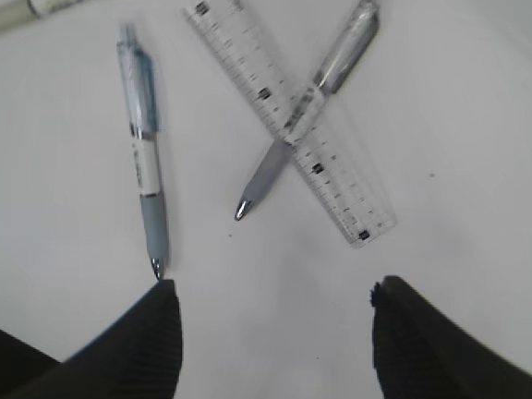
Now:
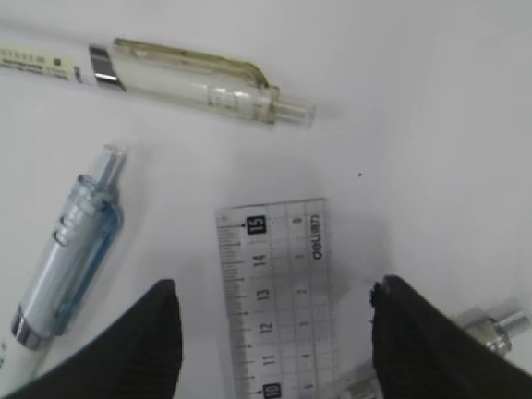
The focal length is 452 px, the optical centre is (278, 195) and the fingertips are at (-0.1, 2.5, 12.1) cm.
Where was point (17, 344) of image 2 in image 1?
[140, 141]
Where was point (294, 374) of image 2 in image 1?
[270, 79]
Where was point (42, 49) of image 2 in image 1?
out of view
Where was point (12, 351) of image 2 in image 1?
[140, 146]
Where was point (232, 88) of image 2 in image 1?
out of view
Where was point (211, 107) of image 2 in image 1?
out of view
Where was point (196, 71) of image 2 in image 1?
out of view
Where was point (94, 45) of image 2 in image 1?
out of view
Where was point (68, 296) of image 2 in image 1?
[149, 108]
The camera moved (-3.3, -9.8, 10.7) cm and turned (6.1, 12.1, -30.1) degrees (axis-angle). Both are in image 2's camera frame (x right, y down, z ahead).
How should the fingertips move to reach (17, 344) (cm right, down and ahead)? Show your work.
Same point in image 1: (140, 141)
Lens distortion: small
With the camera's turn undone = (140, 141) rotated by (-6.1, -12.1, 30.1) degrees = (73, 93)
Shift in y = 93 - 344 = -251 px
Pixels from centre = 93 - 195 = -102 px
Depth = (focal length · move down - pixels from centre · move ahead) / shift = (452 · (-9.8) - (-102) · 10.7) / (-251) = (-4429.6 - (-1091.4)) / (-251) = -3338.2 / (-251) = 13.3 cm
Right of the camera = (x - centre x) · depth / focal length = (17 - 278) · 13.3 / 452 = -7.7 cm
Down from the camera = (y - centre y) · depth / focal length = (344 - 195) · 13.3 / 452 = 4.4 cm
Offset = (right, down, depth) - fingertips = (-7.7, 4.4, 13.3) - (-0.1, 2.5, 12.1) = (-7.6, 1.9, 1.2) cm
Would the fingertips close on that exact spot? no
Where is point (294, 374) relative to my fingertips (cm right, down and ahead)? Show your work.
Same point in image 1: (270, 79)
Lens distortion: small
With the camera's turn undone = (270, 79) rotated by (-6.1, -12.1, 30.1) degrees = (226, 113)
Shift in y = 113 - 374 = -261 px
Pixels from centre = 113 - 195 = -82 px
Depth = (focal length · move down - pixels from centre · move ahead) / shift = (452 · (-9.8) - (-82) · 10.7) / (-261) = (-4429.6 - (-877.4)) / (-261) = -3552.2 / (-261) = 13.6 cm
Right of the camera = (x - centre x) · depth / focal length = (294 - 278) · 13.6 / 452 = 0.5 cm
Down from the camera = (y - centre y) · depth / focal length = (374 - 195) · 13.6 / 452 = 5.4 cm
Offset = (right, down, depth) - fingertips = (0.5, 5.4, 13.6) - (-0.1, 2.5, 12.1) = (0.6, 2.9, 1.5) cm
Would the fingertips close on that exact spot? no
